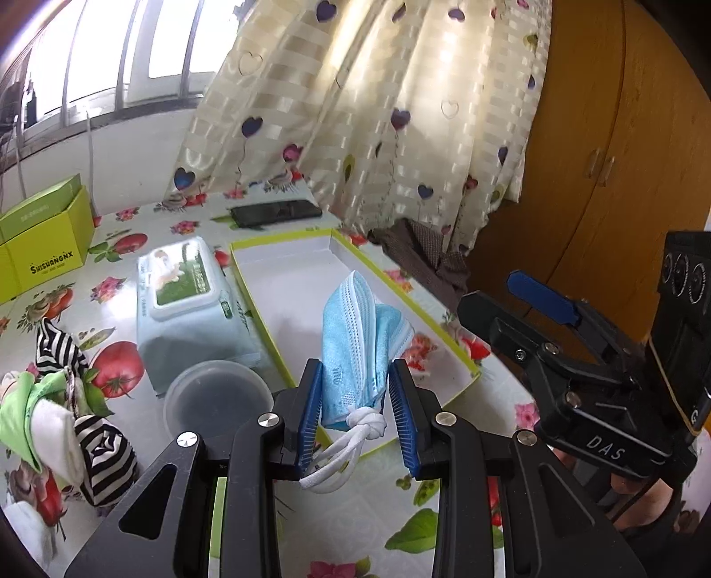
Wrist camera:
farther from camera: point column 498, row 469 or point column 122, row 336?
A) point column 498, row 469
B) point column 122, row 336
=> B
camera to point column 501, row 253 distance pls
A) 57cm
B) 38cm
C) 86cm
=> C
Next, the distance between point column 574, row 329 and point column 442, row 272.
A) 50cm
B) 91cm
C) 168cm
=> A
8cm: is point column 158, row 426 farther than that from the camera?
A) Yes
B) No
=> A
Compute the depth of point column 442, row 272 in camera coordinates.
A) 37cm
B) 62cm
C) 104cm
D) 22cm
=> B
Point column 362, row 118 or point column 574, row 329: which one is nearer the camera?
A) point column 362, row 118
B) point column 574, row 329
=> B
